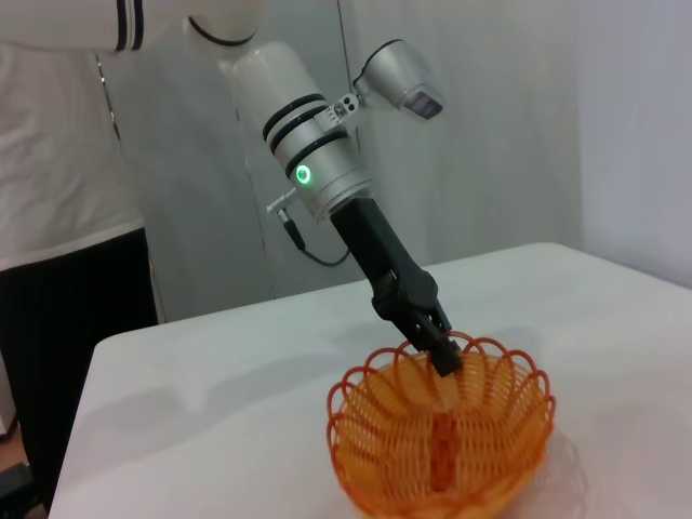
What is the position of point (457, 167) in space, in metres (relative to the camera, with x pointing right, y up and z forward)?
(0.227, 0.204, 1.422)

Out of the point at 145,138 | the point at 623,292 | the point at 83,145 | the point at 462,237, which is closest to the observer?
the point at 623,292

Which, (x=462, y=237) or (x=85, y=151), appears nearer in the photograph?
(x=85, y=151)

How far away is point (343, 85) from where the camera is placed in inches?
79.46

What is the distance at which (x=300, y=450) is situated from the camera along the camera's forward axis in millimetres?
475

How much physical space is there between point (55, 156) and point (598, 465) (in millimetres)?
900

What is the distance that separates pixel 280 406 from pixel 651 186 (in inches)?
19.44

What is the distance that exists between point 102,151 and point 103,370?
547 mm

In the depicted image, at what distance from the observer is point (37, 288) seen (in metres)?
1.035

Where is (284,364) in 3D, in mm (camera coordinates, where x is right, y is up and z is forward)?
(-65, -98, 618)

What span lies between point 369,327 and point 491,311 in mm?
127

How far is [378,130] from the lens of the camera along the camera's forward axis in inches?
72.47

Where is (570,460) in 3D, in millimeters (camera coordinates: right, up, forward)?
(140, -128, 426)

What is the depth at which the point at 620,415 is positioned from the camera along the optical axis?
1.531 feet

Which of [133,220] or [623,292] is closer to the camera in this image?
[623,292]

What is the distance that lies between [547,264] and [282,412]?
42.2cm

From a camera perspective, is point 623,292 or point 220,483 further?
point 623,292

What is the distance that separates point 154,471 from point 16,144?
0.676 meters

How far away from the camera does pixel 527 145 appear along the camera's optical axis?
114.8cm

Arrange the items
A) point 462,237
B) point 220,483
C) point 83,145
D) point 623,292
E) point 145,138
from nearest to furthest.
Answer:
point 220,483
point 623,292
point 83,145
point 462,237
point 145,138

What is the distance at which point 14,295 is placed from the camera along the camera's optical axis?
1.019m

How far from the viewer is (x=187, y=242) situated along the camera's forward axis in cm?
197.6

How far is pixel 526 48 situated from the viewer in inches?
43.07
